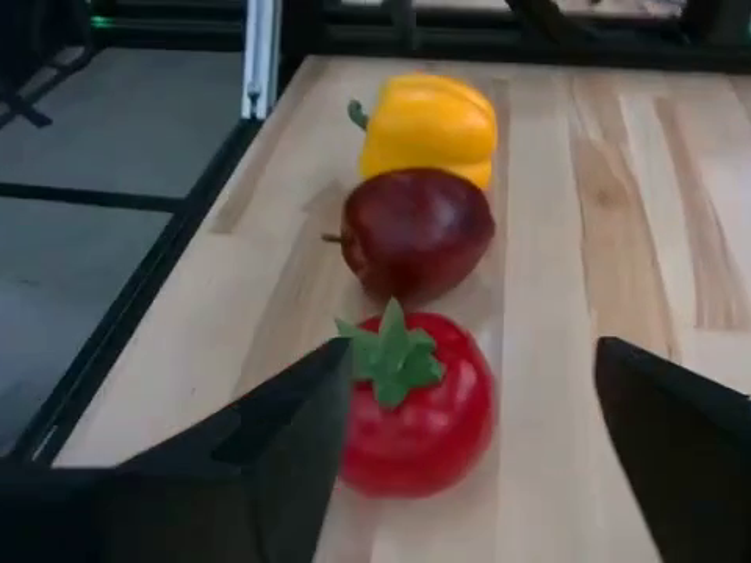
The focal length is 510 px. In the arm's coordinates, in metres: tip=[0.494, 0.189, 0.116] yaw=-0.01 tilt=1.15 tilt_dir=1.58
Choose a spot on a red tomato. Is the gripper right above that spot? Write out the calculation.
Red tomato: at (415, 446)
Where the gripper would land: (473, 546)
Error right in the picture ≈ -0.019 m
Error up in the picture ≈ 0.013 m
Picture right, in the arm's axes = (cos(yaw), sin(yaw)) = (cos(-0.01), sin(-0.01)) = (1.000, -0.010)
Picture up, in the arm's axes = (-sin(yaw), cos(yaw)) = (0.010, 1.000)
Move = error right × picture right + error up × picture up = -0.019 × (1.000, -0.010) + 0.013 × (0.010, 1.000) = (-0.019, 0.013) m
Goal = tip + move = (0.494, 0.189) + (-0.019, 0.013) = (0.475, 0.202) m
Distance to move = √((-0.019)² + 0.013²) = 0.023 m
Lined up (within 0.02 m)? 0.023 ≥ 0.02, so no
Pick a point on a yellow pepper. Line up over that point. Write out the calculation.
Yellow pepper: at (429, 127)
Where the gripper would land: (473, 546)
Error right in the picture ≈ -0.017 m
Error up in the picture ≈ 0.187 m
Picture right, in the arm's axes = (cos(yaw), sin(yaw)) = (cos(-0.01), sin(-0.01)) = (1.000, -0.010)
Picture up, in the arm's axes = (-sin(yaw), cos(yaw)) = (0.010, 1.000)
Move = error right × picture right + error up × picture up = -0.017 × (1.000, -0.010) + 0.187 × (0.010, 1.000) = (-0.015, 0.187) m
Goal = tip + move = (0.494, 0.189) + (-0.015, 0.187) = (0.479, 0.376) m
Distance to move = √((-0.015)² + 0.187²) = 0.188 m
Lined up already (within 0.02 m)? 0.188 ≥ 0.02, so no
